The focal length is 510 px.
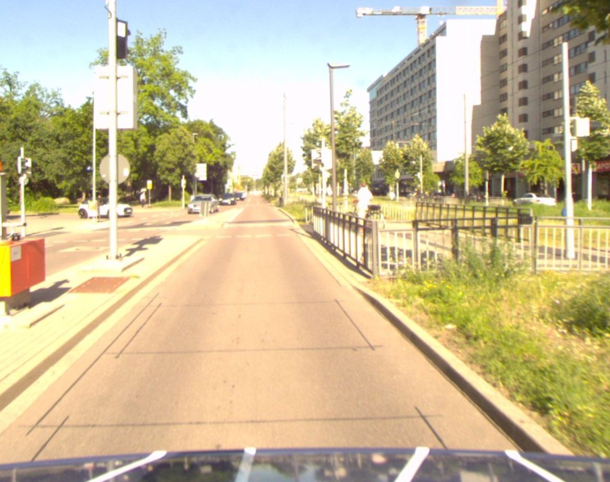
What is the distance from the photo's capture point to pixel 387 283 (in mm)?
8171

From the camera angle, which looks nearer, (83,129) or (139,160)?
(83,129)

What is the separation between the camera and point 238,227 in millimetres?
22241

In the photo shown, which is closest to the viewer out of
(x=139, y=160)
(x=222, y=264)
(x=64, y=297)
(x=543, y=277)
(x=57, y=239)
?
(x=64, y=297)

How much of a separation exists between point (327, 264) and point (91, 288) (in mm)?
4866

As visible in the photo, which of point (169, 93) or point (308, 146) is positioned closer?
point (308, 146)

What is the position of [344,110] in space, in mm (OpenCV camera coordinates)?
(1744, -6499, 25085)

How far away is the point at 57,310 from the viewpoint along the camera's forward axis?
6.54 metres

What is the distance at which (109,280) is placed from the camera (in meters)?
8.64

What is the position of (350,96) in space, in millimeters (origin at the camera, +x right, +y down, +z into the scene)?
(2049, -7193, 25179)

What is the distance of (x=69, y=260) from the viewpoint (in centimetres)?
1263

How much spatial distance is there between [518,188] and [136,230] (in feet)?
204

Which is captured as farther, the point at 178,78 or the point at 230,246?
the point at 178,78

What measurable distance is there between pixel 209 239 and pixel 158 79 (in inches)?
1885

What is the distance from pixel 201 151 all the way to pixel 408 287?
63904mm

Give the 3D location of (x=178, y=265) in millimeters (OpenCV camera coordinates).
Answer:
(-2927, 541, 11268)

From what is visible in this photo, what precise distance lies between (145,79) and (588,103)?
55301mm

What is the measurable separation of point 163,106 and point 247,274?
2114 inches

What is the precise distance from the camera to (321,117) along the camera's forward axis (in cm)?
3395

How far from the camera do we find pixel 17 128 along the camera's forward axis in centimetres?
4324

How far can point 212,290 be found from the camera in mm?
8510

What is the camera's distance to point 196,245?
14.6 metres

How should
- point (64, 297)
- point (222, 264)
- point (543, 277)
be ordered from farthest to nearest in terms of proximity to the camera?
point (222, 264), point (543, 277), point (64, 297)
